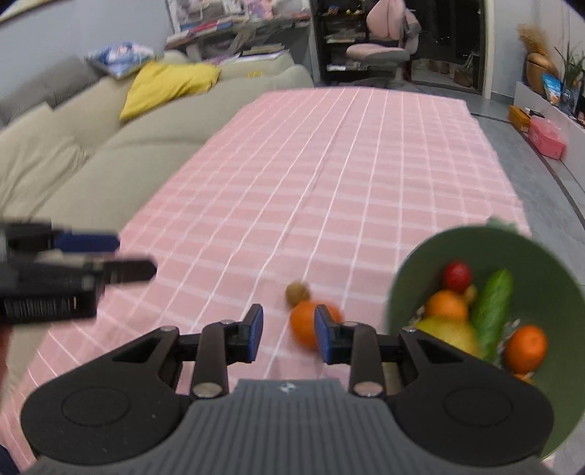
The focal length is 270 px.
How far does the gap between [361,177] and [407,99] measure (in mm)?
467

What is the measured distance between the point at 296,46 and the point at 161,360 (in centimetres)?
280.8

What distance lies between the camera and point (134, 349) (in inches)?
2.89

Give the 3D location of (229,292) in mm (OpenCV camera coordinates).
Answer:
(-64, 50, 291)

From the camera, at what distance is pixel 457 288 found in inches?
7.87

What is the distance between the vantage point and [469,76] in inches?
83.69

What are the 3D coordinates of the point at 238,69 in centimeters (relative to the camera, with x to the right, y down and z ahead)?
(-25.8, -91.8, 119.8)

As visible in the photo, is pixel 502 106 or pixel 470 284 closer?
pixel 470 284

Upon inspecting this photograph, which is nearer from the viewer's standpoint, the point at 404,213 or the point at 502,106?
the point at 404,213

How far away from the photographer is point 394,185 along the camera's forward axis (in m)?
0.38

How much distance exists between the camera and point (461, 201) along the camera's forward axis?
336 millimetres

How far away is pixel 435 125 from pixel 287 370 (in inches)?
23.32

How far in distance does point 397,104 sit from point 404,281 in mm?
641

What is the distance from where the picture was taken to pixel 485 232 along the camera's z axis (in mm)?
194

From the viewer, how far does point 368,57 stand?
5.007ft

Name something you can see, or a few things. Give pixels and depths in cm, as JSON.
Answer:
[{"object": "yellow-green fruit", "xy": [450, 334], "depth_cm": 13.6}, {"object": "loose orange", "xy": [305, 325], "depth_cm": 21.1}, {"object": "small red fruit", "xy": [457, 276], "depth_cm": 19.9}, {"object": "cucumber", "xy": [492, 307], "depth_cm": 17.8}]

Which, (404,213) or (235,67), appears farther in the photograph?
(235,67)

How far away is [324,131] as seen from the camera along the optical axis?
21.25 inches
